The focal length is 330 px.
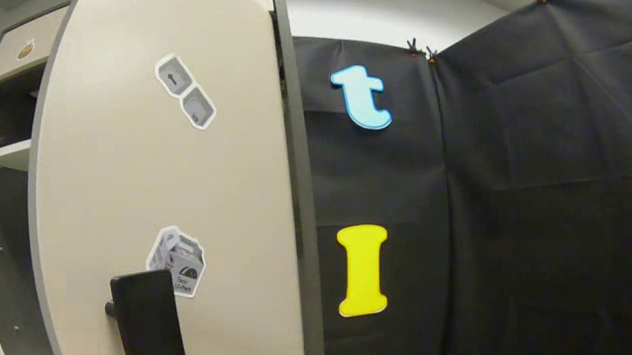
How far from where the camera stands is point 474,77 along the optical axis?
3.186 ft

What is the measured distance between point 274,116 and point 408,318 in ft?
3.109

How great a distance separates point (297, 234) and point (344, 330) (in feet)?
2.473

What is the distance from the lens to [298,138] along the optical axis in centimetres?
33.3

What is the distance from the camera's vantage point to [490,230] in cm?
89.0

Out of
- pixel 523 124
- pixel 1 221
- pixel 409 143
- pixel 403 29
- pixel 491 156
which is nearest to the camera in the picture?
pixel 1 221

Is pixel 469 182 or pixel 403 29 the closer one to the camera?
pixel 469 182

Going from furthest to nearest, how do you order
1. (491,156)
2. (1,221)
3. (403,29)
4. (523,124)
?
(403,29)
(491,156)
(523,124)
(1,221)

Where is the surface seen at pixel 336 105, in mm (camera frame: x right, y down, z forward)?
(72, -274, 1032)

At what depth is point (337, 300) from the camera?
0.901 meters

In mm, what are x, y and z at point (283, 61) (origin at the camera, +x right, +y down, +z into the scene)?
(-33, -156, 350)

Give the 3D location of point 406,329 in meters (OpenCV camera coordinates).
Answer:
(0.332, 0.577, 0.943)

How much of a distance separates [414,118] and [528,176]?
18.64 inches

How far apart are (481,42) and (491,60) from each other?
0.098m

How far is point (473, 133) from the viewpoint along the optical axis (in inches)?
38.89

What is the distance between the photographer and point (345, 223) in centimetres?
95.4

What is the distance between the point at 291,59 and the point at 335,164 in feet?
2.115

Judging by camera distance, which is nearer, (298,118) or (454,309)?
(298,118)

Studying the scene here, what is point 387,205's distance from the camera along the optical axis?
100.3cm

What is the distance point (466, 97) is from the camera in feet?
3.331

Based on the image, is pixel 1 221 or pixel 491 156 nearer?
pixel 1 221

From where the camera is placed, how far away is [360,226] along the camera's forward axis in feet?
3.167

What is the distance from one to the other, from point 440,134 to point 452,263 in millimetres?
528
